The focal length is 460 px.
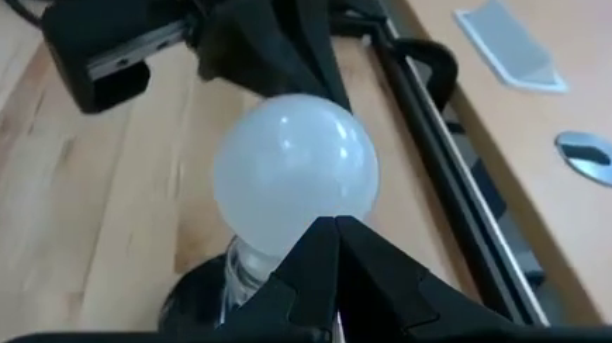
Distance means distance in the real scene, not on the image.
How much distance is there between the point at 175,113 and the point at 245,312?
0.329 meters

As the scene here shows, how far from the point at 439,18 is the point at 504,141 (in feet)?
0.802

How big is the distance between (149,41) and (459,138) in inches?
12.49

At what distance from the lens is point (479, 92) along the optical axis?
478mm

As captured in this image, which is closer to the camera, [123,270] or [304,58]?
[304,58]

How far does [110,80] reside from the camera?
0.207 metres

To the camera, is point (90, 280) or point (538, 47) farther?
point (538, 47)

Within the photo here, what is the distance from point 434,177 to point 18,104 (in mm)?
327

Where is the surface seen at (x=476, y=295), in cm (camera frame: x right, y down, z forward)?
(11.0, 8.1, 30.1)

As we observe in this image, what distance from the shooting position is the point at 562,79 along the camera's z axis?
53.8 centimetres

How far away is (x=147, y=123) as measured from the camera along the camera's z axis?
35.5cm

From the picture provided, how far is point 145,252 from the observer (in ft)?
0.902

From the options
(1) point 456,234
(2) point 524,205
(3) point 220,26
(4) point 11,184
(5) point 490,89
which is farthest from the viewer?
(5) point 490,89

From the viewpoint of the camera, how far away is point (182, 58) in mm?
429

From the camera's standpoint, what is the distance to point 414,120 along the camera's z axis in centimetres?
41.0

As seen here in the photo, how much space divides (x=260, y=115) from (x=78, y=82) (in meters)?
0.087

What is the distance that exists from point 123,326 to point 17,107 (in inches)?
8.00

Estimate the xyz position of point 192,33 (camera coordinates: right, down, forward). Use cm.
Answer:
(-5.2, -6.3, 20.6)

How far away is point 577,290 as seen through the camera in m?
0.318

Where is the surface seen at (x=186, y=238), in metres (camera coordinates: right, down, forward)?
(-0.075, 0.042, 0.288)

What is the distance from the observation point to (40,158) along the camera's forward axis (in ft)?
1.016

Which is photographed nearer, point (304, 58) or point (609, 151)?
point (304, 58)

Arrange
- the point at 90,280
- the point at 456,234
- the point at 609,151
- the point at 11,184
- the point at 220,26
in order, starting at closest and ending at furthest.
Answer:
the point at 220,26
the point at 90,280
the point at 11,184
the point at 456,234
the point at 609,151
